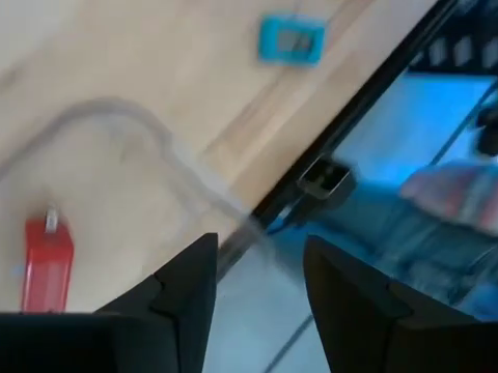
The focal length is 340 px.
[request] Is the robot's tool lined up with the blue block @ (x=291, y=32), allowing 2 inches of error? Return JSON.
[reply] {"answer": false}
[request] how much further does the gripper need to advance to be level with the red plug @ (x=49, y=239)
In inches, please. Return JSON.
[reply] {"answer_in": 4.3}
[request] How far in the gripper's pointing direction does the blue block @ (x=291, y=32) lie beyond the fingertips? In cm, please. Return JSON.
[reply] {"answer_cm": 23.4}
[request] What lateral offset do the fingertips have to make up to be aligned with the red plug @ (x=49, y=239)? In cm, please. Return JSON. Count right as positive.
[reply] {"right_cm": -13.4}
